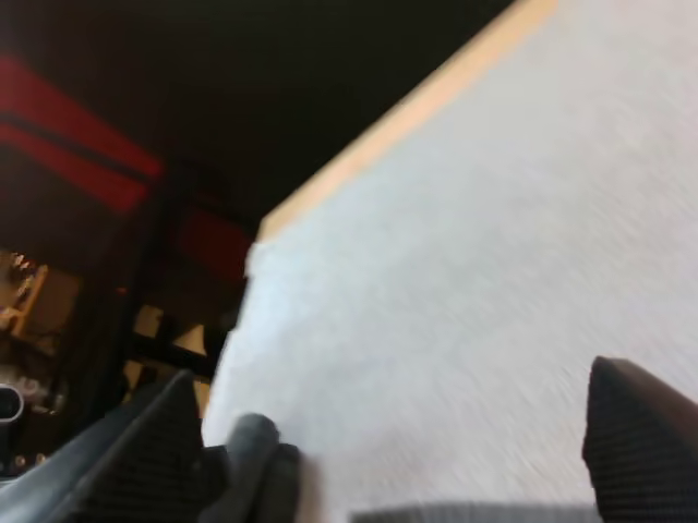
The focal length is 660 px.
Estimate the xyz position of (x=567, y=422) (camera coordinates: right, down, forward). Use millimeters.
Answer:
(95, 68, 300)

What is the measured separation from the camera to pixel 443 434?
36.9 centimetres

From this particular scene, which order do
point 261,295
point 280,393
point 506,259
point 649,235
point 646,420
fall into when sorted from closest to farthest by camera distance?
point 646,420, point 649,235, point 506,259, point 280,393, point 261,295

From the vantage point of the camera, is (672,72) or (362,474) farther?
(362,474)

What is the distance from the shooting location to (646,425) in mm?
89

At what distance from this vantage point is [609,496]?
103 mm

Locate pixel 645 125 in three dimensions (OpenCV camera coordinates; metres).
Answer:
(0.141, -0.072, 0.328)

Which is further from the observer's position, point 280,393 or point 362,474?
point 280,393

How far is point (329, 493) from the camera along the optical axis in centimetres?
44.4

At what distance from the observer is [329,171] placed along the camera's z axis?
686 mm

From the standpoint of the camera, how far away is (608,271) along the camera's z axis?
313mm

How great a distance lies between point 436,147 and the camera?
502mm

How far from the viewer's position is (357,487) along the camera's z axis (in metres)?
0.419

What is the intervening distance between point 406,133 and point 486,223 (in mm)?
176

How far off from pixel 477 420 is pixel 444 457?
29mm

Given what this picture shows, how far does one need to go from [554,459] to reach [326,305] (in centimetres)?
29.2

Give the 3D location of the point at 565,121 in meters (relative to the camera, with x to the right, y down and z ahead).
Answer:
(0.119, -0.086, 0.382)

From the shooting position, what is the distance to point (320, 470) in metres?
0.465

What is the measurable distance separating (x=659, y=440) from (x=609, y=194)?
0.876 feet

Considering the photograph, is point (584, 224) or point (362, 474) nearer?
point (584, 224)

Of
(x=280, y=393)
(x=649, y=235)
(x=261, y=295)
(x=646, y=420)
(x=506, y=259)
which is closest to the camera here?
(x=646, y=420)

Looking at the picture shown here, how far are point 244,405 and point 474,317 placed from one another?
31.1 cm

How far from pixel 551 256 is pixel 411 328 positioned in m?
0.118
